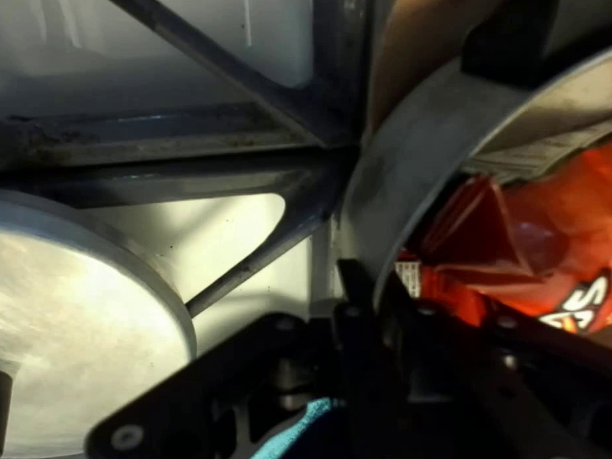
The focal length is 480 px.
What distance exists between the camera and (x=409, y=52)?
170mm

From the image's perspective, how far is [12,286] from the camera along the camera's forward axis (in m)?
0.159

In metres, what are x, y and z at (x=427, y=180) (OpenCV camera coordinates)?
(0.033, -0.014, 0.135)

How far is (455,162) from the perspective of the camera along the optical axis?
0.130 meters

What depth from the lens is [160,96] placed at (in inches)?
7.52

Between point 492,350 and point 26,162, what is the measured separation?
6.49 inches

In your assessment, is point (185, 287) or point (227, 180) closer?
point (227, 180)

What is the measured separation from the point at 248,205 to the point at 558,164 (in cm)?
13.5

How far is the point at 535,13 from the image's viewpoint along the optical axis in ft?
0.404

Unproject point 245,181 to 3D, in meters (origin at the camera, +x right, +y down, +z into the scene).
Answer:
(-0.024, -0.019, 0.192)

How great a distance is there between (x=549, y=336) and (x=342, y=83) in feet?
0.343

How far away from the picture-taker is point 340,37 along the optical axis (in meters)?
0.164

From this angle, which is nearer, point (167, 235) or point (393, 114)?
point (393, 114)

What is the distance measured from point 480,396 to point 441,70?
11.4 cm

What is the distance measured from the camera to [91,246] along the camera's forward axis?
0.160m

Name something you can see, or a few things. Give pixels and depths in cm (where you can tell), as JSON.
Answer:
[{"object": "small metal pot", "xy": [420, 164], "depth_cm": 14.1}, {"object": "crumpled red bag", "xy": [571, 216]}]

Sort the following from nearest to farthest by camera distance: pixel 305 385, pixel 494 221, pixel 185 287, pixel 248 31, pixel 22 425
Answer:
pixel 305 385 → pixel 494 221 → pixel 248 31 → pixel 22 425 → pixel 185 287

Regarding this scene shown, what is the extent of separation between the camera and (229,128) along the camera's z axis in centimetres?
17.9
